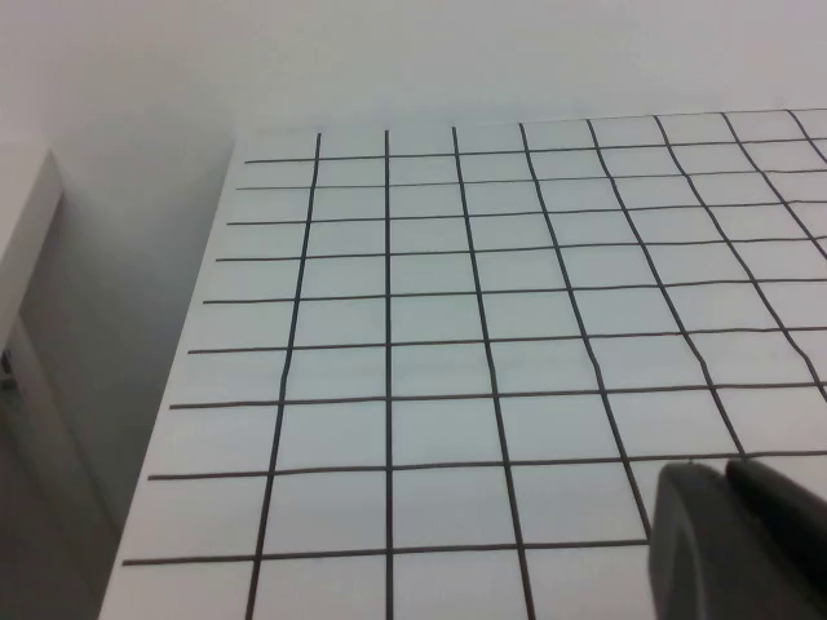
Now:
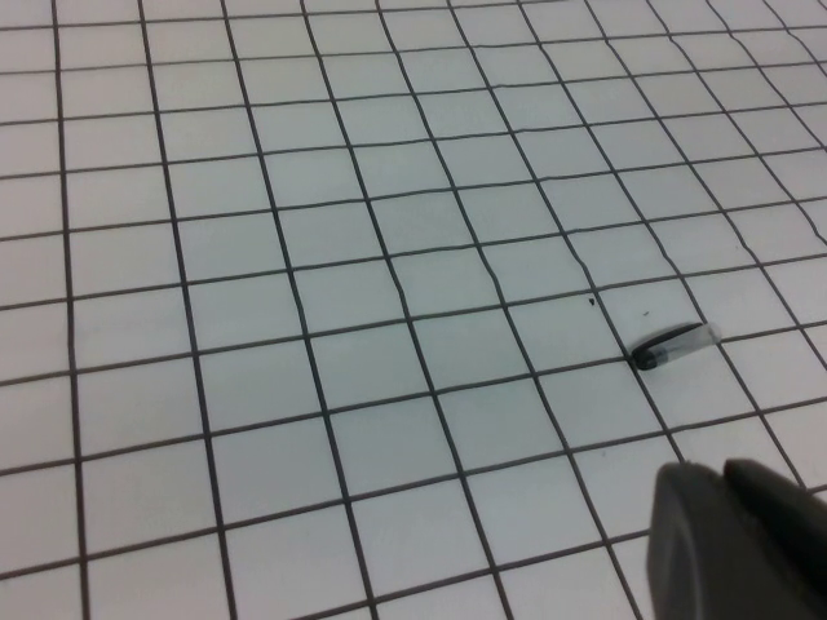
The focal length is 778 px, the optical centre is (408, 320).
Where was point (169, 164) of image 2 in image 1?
[391, 255]
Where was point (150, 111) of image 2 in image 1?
[384, 218]
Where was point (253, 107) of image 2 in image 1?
[471, 217]
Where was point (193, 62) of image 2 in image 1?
[421, 183]
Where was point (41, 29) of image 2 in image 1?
[301, 158]
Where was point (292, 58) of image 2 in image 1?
[511, 182]
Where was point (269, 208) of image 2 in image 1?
[479, 292]
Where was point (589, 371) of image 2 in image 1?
out of view
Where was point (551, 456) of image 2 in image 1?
hidden
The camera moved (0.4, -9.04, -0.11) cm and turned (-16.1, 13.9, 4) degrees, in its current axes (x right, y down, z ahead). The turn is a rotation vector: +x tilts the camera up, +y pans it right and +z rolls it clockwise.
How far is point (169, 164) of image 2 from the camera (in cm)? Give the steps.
Match in image 1: (391, 255)
Lens distortion: small
Without the rotation = (391, 255) rotated by (16.1, -13.9, -4) degrees = (175, 24)
Parallax in y = 24 − 164 = -140 px
Pixels from centre = 24 − 320 = -296 px
Depth = (focal length × move down − pixels from centre × move ahead) ÷ parallax = (778 × (-9.04) − (-296) × (-0.11)) ÷ (-140) = (-7033.12 − 32.56) ÷ (-140) = -7065.68 ÷ (-140) = 50.5 cm
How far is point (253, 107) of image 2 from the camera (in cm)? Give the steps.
Match in image 1: (471, 217)
Lens distortion: small
Without the rotation = (471, 217) rotated by (16.1, -13.9, -4) degrees = (261, -22)
Parallax in y = -22 − 107 = -129 px
Pixels from centre = -22 − 320 = -342 px
Depth = (focal length × move down − pixels from centre × move ahead) ÷ parallax = (778 × (-9.04) − (-342) × (-0.11)) ÷ (-129) = (-7033.12 − 37.62) ÷ (-129) = -7070.74 ÷ (-129) = 54.8 cm
